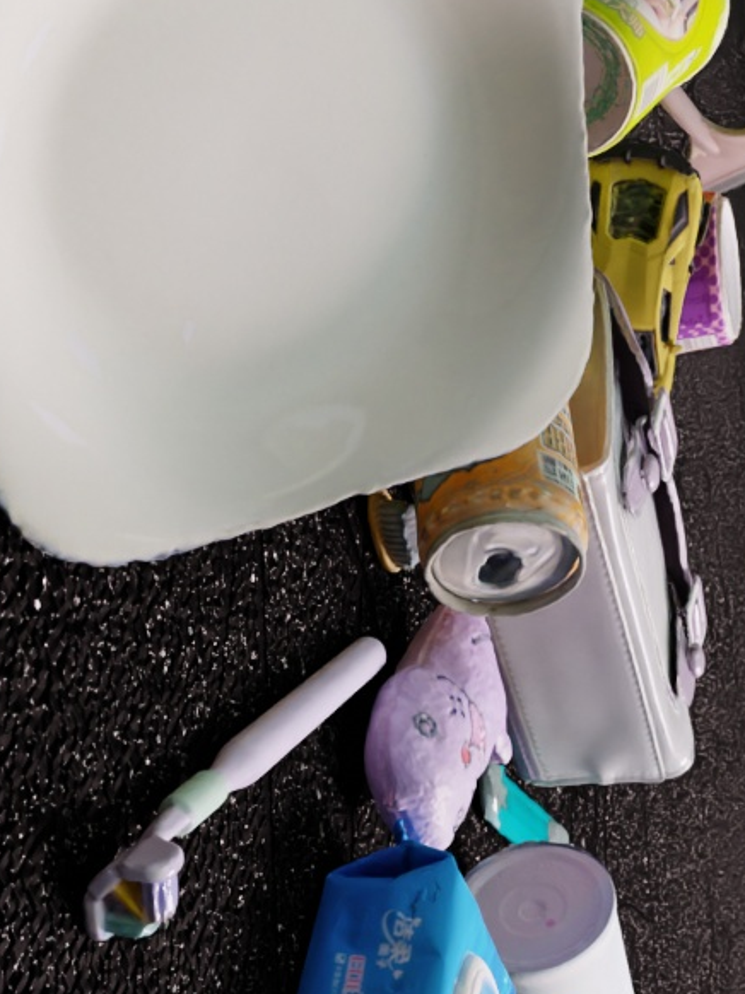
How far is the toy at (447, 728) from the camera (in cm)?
56.1
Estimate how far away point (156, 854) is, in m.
0.435
